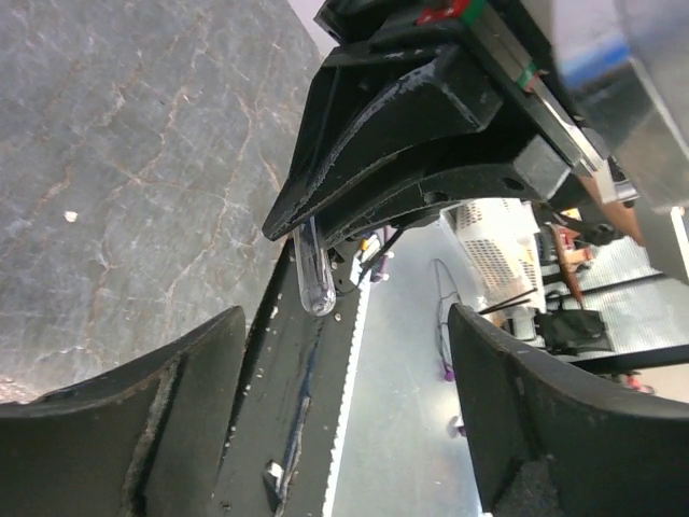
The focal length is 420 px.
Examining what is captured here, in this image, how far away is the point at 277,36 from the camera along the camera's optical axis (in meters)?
0.518

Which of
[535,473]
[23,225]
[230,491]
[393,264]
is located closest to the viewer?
[535,473]

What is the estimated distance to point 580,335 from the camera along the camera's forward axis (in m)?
3.597

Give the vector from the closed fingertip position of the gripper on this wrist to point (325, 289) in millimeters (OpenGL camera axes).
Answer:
(-8, 8, -10)

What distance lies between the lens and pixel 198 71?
380mm

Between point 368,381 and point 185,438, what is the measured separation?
385 millimetres

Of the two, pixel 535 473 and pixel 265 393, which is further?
pixel 265 393

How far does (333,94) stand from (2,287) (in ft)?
0.635

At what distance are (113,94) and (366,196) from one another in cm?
23.9

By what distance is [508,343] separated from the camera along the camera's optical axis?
10.5 centimetres

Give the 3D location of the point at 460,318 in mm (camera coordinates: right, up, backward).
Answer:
(34, -18, -132)

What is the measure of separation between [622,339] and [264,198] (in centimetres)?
430.5

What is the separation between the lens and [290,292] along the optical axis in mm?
399

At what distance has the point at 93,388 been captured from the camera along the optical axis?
7.8cm

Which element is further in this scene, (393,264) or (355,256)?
(393,264)

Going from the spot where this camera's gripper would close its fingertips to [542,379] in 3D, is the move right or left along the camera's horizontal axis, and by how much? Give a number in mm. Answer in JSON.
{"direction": "right", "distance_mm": 39}

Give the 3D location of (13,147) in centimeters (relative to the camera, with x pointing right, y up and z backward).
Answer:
(-19.0, 6.4, -23.5)

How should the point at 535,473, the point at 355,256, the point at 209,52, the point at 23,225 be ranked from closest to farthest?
the point at 535,473, the point at 23,225, the point at 209,52, the point at 355,256

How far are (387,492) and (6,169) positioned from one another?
0.420m

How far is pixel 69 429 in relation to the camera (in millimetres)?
56

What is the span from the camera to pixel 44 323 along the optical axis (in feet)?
0.734

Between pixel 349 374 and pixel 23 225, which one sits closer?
pixel 23 225

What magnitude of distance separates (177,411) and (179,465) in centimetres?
1.3

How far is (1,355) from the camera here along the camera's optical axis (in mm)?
205

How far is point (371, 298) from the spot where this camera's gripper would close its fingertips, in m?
0.375

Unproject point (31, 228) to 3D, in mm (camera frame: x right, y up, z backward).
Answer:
(-177, 17, -231)

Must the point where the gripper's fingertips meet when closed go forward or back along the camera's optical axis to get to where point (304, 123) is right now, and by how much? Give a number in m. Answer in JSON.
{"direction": "forward", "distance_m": 0.041}
